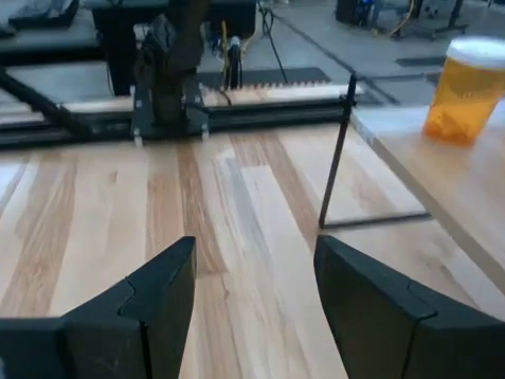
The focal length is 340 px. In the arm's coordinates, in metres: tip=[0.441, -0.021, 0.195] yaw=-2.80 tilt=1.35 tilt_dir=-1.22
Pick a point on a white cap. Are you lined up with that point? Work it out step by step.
White cap: at (482, 52)
Going straight down, the gripper lands: below the picture
Offset right in the picture ≈ 0.160 m
Offset up in the picture ≈ 0.158 m
Picture right, in the arm's axes = (cos(yaw), sin(yaw)) = (cos(-2.80), sin(-2.80)) = (-0.942, -0.335)
Picture up, in the arm's axes = (-sin(yaw), cos(yaw)) = (0.335, -0.942)
Move = offset right × picture right + offset up × picture up = 0.160 × (-0.942, -0.335) + 0.158 × (0.335, -0.942) = (-0.098, -0.202) m
Goal = tip + move = (0.441, -0.021) + (-0.098, -0.202) = (0.343, -0.223) m
Distance to move = √((-0.098)² + (-0.202)²) = 0.225 m
Lined up (within 0.02 m)? 0.225 ≥ 0.02, so no
